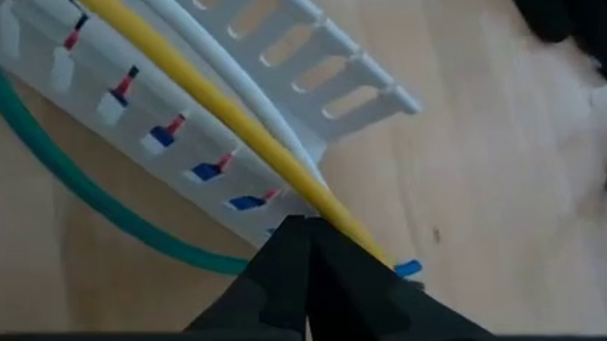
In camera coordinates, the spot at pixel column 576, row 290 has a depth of 25cm.
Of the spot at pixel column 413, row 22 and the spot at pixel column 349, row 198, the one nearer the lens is the spot at pixel column 349, row 198.
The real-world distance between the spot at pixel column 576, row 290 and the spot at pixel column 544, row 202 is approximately 5cm.
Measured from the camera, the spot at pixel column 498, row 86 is 25cm away.
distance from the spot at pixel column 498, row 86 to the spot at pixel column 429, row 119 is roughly 6cm
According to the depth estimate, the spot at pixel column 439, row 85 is 23cm from the camera.
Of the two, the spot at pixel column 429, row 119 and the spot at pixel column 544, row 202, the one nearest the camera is the spot at pixel column 429, row 119.
